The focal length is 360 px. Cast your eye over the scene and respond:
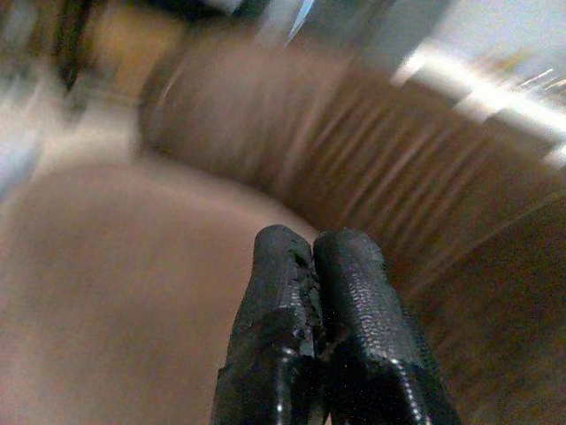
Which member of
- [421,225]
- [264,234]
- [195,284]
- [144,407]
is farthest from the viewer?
[421,225]

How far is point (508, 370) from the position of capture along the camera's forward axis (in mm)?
401

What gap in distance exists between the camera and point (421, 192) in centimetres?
62.4

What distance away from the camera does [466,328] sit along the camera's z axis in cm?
47.9

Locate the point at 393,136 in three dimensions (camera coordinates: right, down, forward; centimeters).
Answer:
(20.6, -14.1, 67.5)

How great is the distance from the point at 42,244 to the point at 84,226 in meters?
0.05

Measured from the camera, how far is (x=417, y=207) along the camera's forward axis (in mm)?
618

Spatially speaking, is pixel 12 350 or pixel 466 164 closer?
pixel 12 350

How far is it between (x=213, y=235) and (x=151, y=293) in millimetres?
170

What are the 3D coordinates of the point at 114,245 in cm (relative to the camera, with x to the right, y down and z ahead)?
(-20.1, 4.0, 42.0)

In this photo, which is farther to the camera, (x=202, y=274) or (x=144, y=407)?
(x=202, y=274)

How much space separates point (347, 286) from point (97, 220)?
0.45 metres

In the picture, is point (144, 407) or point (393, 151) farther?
point (393, 151)

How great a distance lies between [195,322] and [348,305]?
13.53 inches

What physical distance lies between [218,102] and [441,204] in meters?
0.43

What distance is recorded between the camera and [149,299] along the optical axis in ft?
1.23

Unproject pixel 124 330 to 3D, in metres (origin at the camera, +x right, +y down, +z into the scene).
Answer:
(-0.151, 0.112, 0.335)

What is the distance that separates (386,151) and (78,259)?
1.733 feet

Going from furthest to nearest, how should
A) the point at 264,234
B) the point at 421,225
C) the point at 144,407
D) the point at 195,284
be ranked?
the point at 421,225
the point at 195,284
the point at 144,407
the point at 264,234

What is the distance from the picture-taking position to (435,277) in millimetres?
565

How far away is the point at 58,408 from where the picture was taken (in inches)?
10.83

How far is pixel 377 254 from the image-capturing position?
82 millimetres

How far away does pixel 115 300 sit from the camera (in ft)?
1.17
